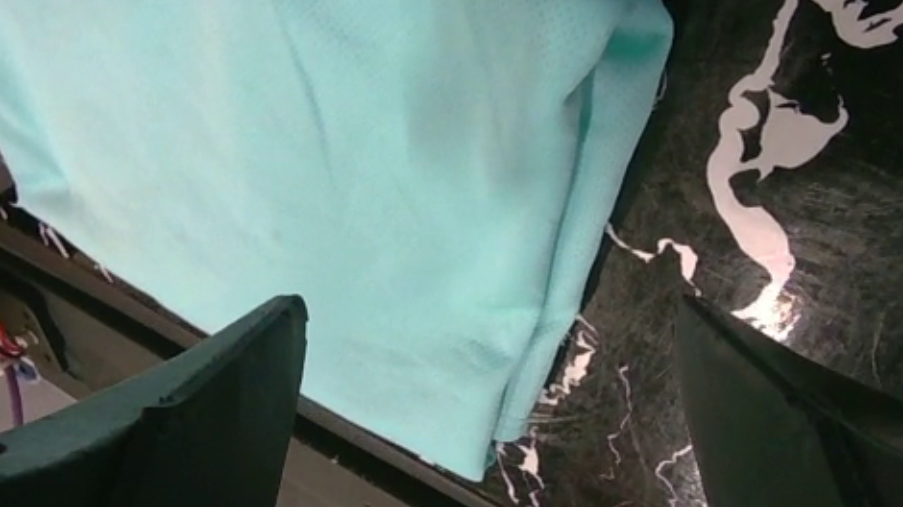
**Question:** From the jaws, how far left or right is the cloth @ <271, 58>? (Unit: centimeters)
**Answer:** 5.2 left

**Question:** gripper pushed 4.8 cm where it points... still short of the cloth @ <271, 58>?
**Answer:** yes

